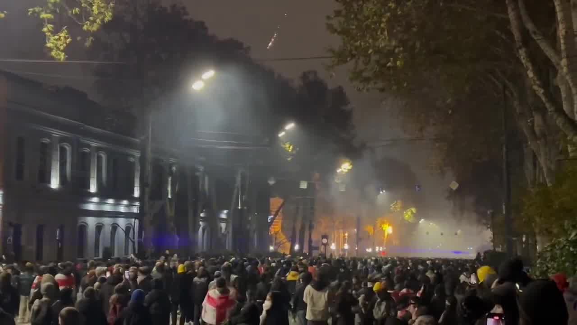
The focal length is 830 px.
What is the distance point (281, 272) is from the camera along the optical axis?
79.3 ft

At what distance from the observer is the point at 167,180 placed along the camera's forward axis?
58594 mm

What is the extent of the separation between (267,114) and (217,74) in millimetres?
7185

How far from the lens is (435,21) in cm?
2158

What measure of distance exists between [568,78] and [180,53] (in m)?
42.3

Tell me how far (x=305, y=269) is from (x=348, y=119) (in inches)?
2129

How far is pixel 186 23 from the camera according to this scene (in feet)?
187

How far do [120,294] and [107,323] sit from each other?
2.84ft

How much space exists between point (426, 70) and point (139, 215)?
15362mm

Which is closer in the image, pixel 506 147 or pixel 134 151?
pixel 506 147

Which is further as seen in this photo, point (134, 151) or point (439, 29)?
point (134, 151)

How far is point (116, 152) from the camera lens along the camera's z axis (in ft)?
167

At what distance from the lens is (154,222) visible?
5634cm

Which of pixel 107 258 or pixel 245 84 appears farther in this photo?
pixel 245 84

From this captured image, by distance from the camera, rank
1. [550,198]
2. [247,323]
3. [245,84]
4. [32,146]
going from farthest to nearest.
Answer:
[245,84]
[32,146]
[550,198]
[247,323]

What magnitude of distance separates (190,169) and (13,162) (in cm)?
2408

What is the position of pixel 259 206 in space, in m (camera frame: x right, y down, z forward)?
(-2.66, 4.02, 75.75)

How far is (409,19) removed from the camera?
1927 cm

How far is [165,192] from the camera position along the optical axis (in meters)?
58.0

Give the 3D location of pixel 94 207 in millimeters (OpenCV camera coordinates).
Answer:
(-11239, 2604, 48031)

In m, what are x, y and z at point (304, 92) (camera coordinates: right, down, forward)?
(1.37, -6.16, 72.69)

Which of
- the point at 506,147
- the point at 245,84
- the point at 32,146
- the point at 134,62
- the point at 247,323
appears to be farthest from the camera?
the point at 245,84

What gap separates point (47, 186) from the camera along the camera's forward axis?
42375 millimetres
